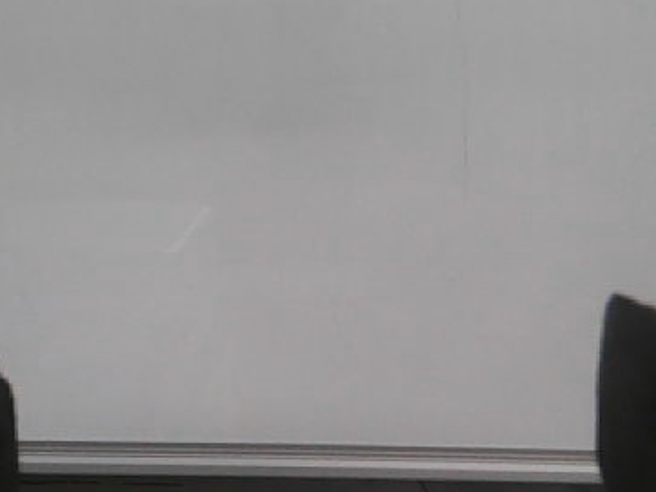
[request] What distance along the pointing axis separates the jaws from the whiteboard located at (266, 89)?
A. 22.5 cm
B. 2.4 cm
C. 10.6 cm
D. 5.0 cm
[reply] A
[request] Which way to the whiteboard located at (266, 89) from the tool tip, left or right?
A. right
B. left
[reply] B
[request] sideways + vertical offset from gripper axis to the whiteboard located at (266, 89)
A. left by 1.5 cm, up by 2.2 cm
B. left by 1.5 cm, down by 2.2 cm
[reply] B
